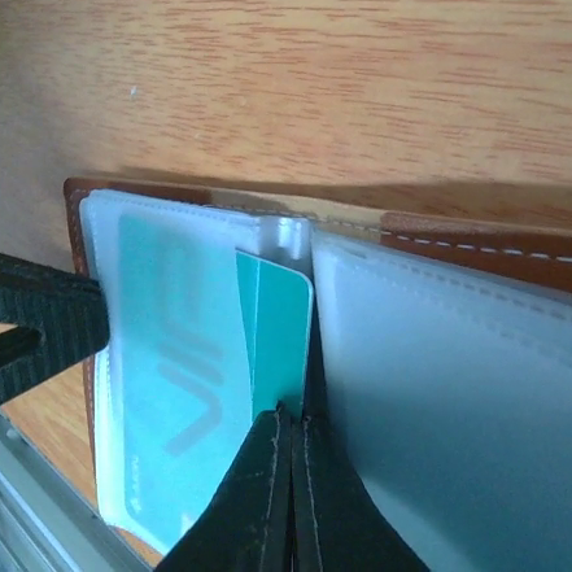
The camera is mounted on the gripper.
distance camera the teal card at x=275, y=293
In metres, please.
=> 0.087 m
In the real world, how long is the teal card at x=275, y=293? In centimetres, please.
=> 2.5 cm
